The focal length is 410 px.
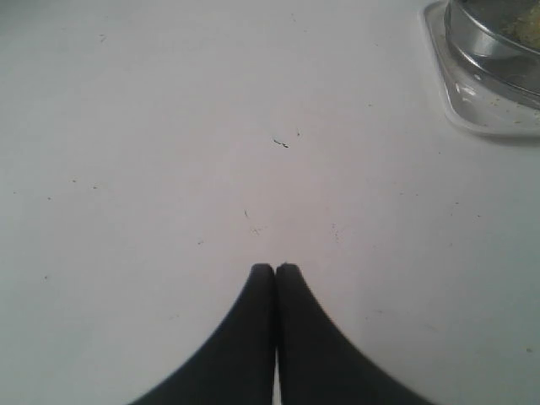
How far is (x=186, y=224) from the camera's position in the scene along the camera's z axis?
267 mm

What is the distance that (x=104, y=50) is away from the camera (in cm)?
42.3

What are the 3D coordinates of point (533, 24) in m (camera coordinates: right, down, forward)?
(0.224, -0.135, 0.355)

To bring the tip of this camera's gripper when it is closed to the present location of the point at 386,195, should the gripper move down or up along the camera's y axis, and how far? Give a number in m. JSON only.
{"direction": "up", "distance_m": 0.024}

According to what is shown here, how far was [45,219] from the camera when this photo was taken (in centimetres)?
27.7

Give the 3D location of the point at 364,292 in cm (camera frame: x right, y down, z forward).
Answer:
(5.2, 5.9, 22.6)

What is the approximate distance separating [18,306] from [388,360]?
0.661ft

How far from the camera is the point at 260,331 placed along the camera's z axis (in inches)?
3.21

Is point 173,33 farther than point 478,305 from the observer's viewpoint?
Yes

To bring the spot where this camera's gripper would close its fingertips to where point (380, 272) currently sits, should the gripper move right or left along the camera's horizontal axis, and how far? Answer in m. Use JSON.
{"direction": "right", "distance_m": 0.061}

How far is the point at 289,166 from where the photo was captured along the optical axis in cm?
29.4

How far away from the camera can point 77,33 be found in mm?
450

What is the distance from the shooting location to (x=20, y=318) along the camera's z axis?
0.23 m

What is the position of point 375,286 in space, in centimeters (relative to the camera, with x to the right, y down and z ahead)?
(5.9, 5.6, 22.8)

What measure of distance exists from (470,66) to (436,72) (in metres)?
0.03

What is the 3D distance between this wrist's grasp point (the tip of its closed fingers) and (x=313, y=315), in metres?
0.03

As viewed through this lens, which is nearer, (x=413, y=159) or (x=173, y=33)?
(x=413, y=159)

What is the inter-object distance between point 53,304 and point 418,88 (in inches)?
11.96

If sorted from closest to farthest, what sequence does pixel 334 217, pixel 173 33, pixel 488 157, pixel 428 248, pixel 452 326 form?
pixel 452 326 → pixel 428 248 → pixel 334 217 → pixel 488 157 → pixel 173 33

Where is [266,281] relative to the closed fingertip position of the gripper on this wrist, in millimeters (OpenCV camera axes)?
(-2, -8, -16)

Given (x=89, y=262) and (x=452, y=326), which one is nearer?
(x=452, y=326)

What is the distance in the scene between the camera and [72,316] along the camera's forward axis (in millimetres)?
229

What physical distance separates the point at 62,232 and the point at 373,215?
19.9cm

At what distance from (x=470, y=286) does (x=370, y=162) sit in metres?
0.10

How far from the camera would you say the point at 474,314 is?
213 millimetres

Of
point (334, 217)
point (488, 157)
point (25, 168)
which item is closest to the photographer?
point (334, 217)

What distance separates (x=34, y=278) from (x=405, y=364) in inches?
8.31
